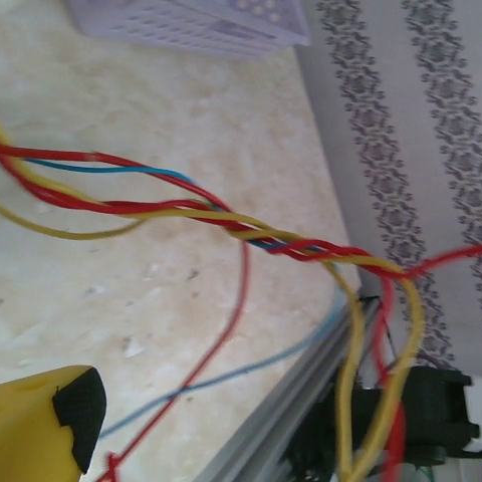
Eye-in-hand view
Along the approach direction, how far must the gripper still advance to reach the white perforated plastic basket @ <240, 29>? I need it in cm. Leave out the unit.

30.1

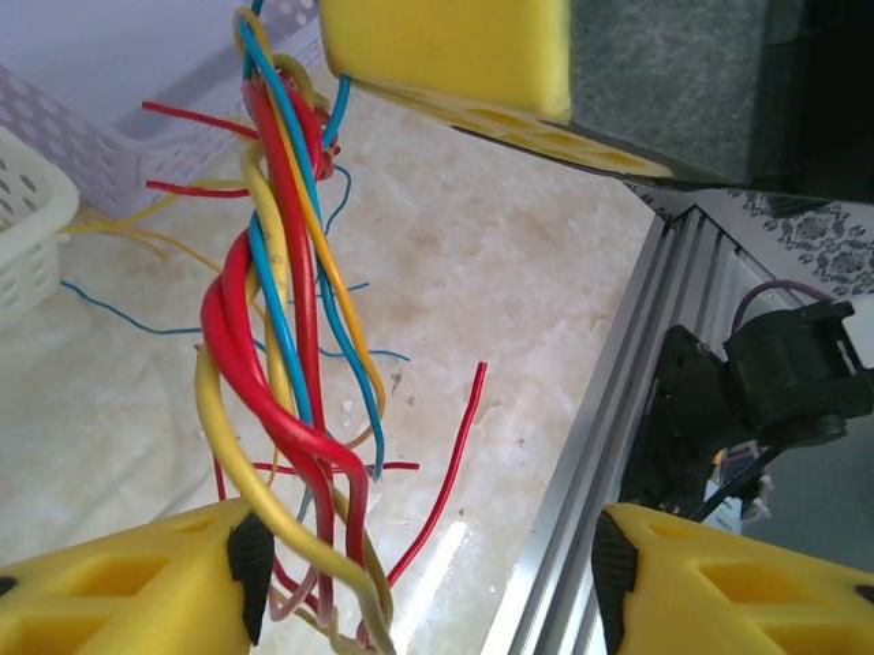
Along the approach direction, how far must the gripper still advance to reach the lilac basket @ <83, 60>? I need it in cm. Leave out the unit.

31.4

